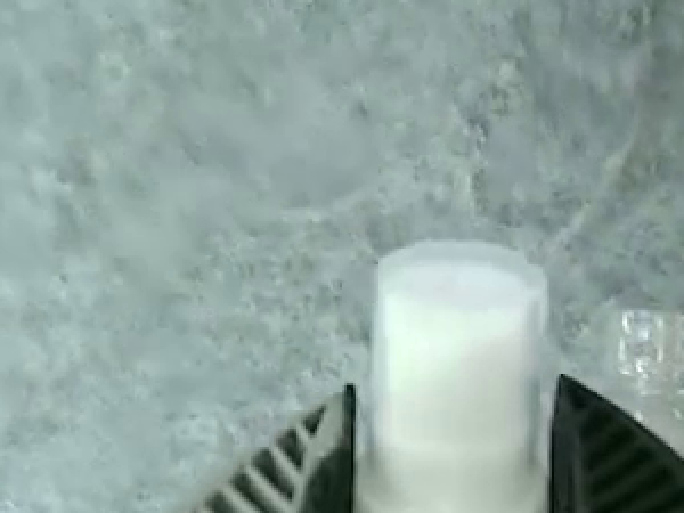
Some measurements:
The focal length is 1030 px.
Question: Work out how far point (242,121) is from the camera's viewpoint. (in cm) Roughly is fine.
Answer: Its depth is about 26 cm.

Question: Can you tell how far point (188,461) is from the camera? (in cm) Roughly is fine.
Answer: Looks like 26 cm.

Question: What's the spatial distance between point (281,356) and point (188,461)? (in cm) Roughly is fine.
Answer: About 4 cm apart.

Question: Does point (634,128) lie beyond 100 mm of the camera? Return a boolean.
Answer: True

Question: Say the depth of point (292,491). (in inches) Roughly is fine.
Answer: Its depth is about 5 in.

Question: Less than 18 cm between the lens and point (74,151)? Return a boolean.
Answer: False

